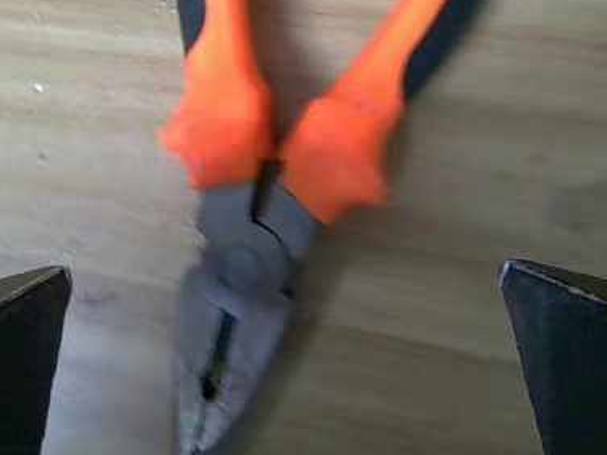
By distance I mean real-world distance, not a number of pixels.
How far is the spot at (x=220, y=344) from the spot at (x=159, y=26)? 2.5in
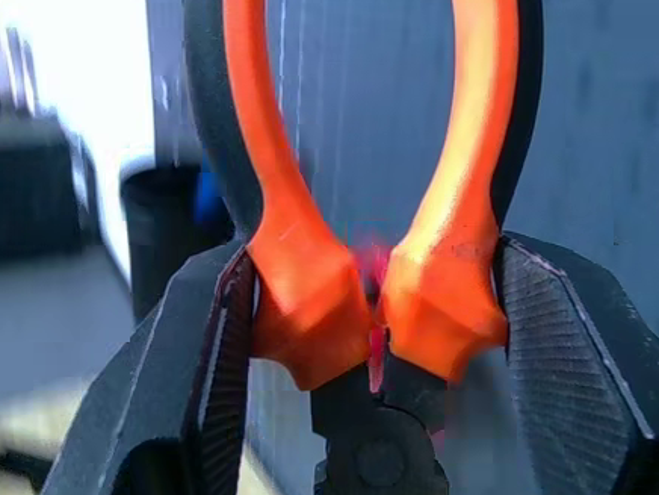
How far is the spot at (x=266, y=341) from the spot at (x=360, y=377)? 0.6in
